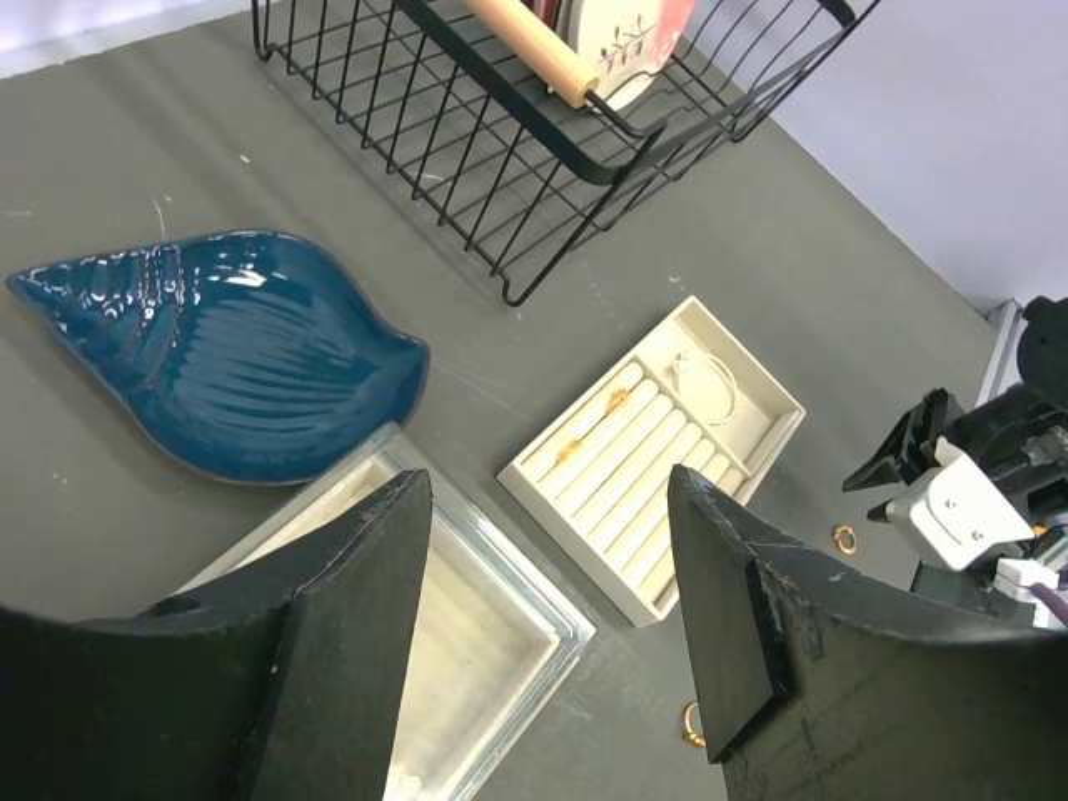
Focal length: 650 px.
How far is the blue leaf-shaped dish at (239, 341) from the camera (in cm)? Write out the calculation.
Physical size ≈ 14.4 cm
Edges: (137, 418), (312, 243)
Size in the image = sqrt((312 - 137)^2 + (418 - 243)^2) = 247 px
Depth = focal length * physical size / size in the image = 650 * 14.4 / 247 = 37.9 cm
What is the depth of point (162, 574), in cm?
32.6
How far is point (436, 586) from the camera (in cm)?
33.5
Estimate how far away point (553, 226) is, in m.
0.539
